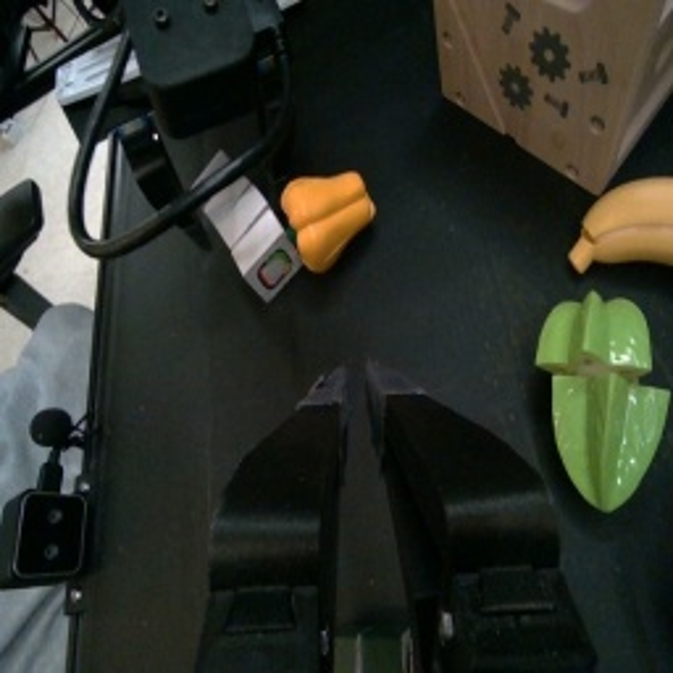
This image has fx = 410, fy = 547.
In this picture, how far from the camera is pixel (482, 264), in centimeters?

It's roughly 26.4 cm from the lens.

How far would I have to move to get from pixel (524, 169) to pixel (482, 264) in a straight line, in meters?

My estimate is 0.060 m.

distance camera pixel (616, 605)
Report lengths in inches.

The camera is 7.4 in from pixel (616, 605).

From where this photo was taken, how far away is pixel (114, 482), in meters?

Its depth is about 0.314 m.

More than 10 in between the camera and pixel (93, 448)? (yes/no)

yes

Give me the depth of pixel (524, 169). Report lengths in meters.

Approximately 0.275 m.

